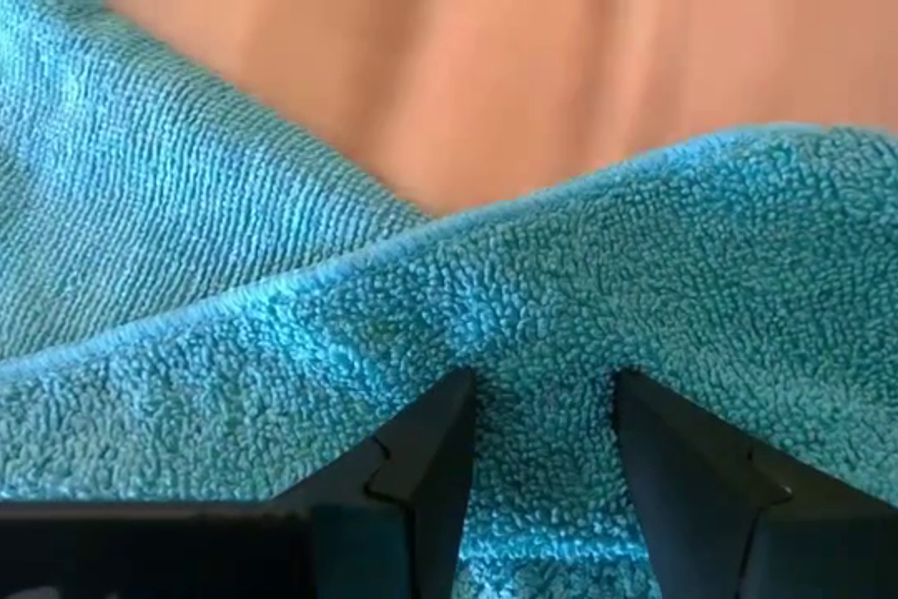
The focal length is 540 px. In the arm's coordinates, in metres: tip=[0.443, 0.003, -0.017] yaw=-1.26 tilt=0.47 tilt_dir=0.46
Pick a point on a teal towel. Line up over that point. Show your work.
Teal towel: pixel (542, 360)
Going straight down, the gripper lands at: (556, 398)
Gap right in the picture ≈ -0.002 m
Gap up in the picture ≈ 0.007 m
Picture right, in the arm's axes = (cos(yaw), sin(yaw)) = (cos(-1.26), sin(-1.26)) = (0.306, -0.952)
Picture up, in the arm's axes = (-sin(yaw), cos(yaw)) = (0.952, 0.306)
Move = gap right × picture right + gap up × picture up = -0.002 × (0.306, -0.952) + 0.007 × (0.952, 0.306) = (0.006, 0.004) m
Goal = tip + move = (0.443, 0.003) + (0.006, 0.004) = (0.449, 0.007) m
Distance to move = √(0.006² + 0.004²) = 0.007 m
Lined up already (within 0.02 m)? 0.007 < 0.02, so yes
